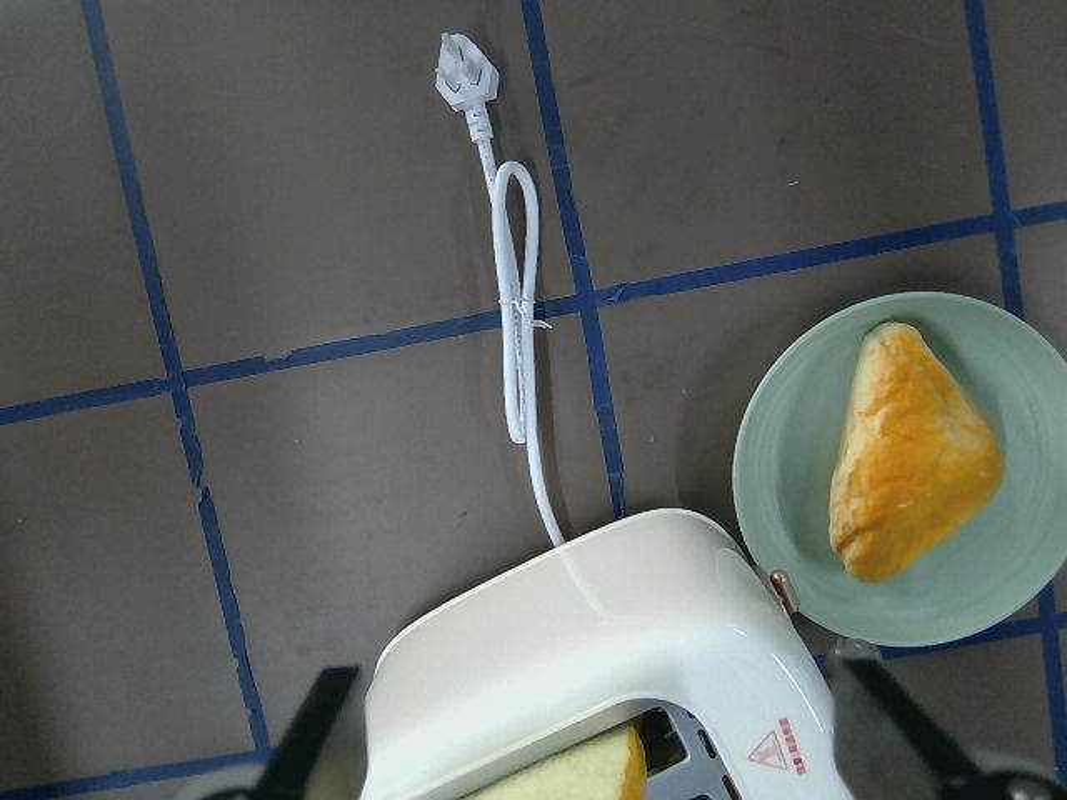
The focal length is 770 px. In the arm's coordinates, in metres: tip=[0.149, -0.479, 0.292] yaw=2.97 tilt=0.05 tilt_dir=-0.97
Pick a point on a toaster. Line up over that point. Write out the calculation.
Toaster: at (584, 650)
Spot straight below the gripper: (578, 470)
Gap right in the picture ≈ 0.000 m
Gap up in the picture ≈ -0.053 m
Picture right, in the arm's axes = (cos(yaw), sin(yaw)) = (cos(2.97), sin(2.97)) = (-0.985, 0.171)
Picture up, in the arm's axes = (-sin(yaw), cos(yaw)) = (-0.171, -0.985)
Move = gap right × picture right + gap up × picture up = 0.000 × (-0.985, 0.171) + (-0.053) × (-0.171, -0.985) = (0.009, 0.052) m
Target = tip + move = (0.149, -0.479) + (0.009, 0.052) = (0.158, -0.427) m
Length of the move = √(0.009² + 0.052²) = 0.053 m
Lined up already (within 0.02 m)? 0.053 ≥ 0.02, so no
